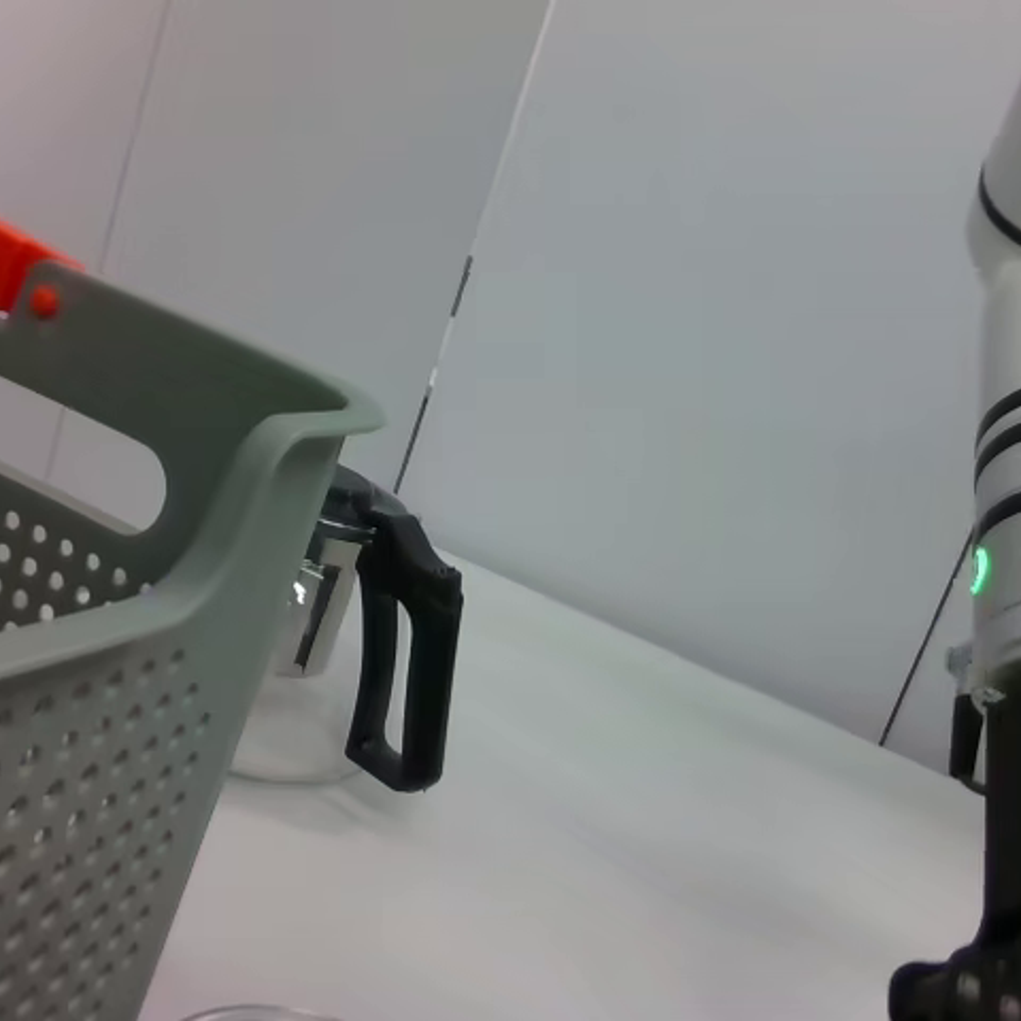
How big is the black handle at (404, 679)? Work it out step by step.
True size: about 10.8 cm
Edge pixels: (398, 790), (414, 518)
Size in the image = sqrt((414 - 398)^2 + (790 - 518)^2) = 272 px
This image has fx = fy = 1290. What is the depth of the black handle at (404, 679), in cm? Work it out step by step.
Distance from the camera = focal length * true size / size in the image = 1290 * 10.8 / 272 = 51.2 cm
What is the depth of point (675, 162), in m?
0.86
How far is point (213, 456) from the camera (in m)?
0.34
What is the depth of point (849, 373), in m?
0.85
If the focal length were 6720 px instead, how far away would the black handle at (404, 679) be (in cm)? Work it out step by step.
Distance from the camera = focal length * true size / size in the image = 6720 * 10.8 / 272 = 266.8 cm
